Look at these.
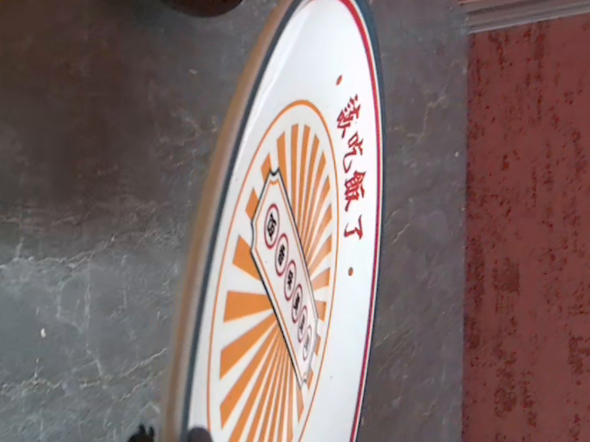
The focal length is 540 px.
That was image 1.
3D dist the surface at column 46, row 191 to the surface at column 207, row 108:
12.3 centimeters
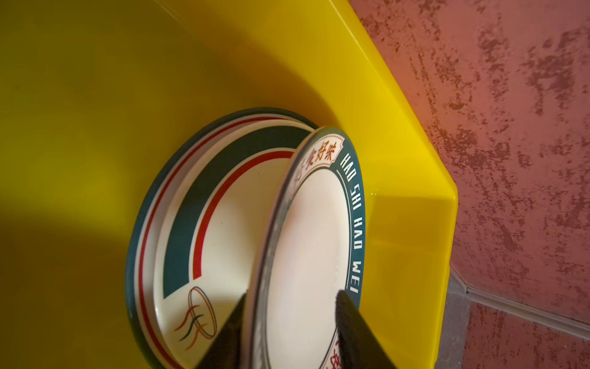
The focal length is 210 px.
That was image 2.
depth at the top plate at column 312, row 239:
13.9 centimeters
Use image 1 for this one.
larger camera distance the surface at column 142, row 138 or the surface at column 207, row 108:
the surface at column 207, row 108
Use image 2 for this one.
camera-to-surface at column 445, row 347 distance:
54.8 centimeters
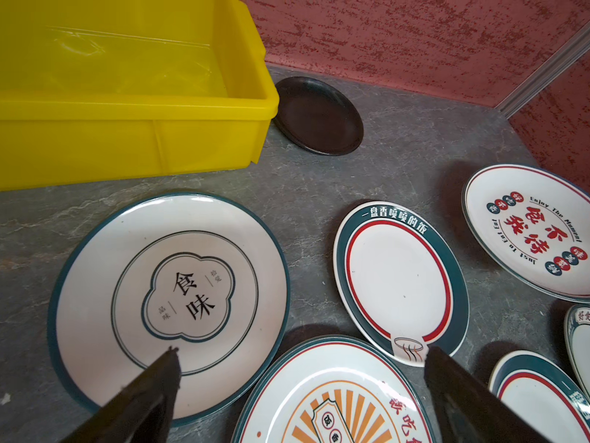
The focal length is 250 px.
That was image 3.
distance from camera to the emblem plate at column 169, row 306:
21.7 centimeters
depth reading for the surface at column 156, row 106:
18.2 centimeters
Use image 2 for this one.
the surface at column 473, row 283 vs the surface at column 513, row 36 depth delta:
53.4 centimeters
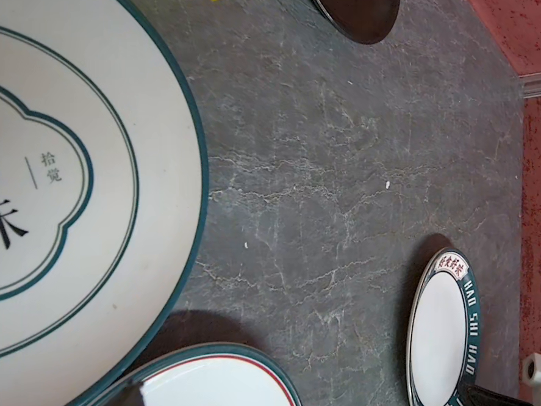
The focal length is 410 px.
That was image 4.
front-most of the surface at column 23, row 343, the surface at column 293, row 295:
the surface at column 23, row 343
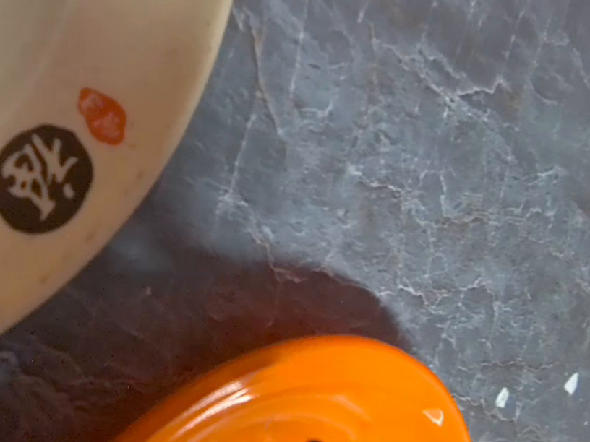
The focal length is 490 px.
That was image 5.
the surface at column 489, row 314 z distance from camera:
19.4 centimeters
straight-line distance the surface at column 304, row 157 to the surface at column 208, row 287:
3.8 centimeters
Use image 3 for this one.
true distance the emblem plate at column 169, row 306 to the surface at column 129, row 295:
3.3 centimeters
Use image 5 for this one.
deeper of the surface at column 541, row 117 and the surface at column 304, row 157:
the surface at column 541, row 117
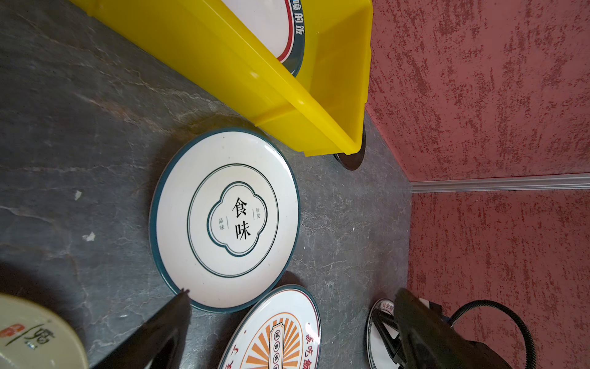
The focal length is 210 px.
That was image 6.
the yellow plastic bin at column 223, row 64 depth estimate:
16.8 centimeters
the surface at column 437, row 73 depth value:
43.2 centimeters
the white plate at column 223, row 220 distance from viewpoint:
22.3 centimeters
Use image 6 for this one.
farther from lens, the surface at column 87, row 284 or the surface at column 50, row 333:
the surface at column 87, row 284
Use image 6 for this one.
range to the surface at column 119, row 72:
16.7 centimeters
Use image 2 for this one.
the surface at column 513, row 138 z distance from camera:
19.4 centimeters
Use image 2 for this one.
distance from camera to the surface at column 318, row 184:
13.2 centimeters
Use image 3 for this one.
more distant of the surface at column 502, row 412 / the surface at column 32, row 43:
the surface at column 32, row 43
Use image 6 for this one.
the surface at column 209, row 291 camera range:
20.1 centimeters
